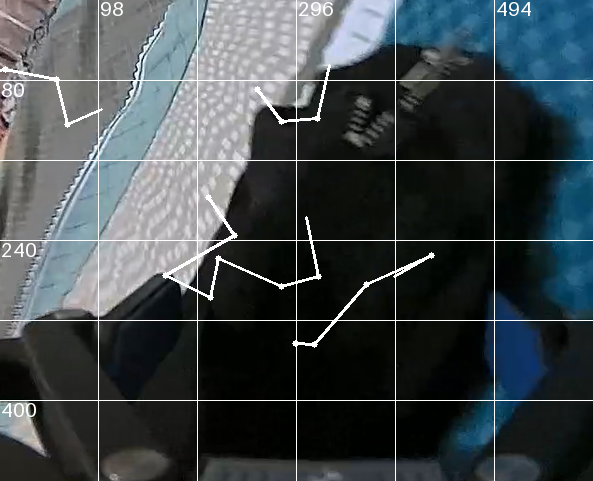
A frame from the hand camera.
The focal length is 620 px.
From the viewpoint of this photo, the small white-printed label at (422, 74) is 0.156 m away.
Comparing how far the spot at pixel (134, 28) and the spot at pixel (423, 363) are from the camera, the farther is the spot at pixel (134, 28).
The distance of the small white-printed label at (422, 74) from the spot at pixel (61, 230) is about 0.461 m.
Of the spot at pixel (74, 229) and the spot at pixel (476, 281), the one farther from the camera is the spot at pixel (74, 229).
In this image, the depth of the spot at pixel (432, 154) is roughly 0.145 m.
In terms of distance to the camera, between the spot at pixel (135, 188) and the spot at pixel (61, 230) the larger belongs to the spot at pixel (61, 230).
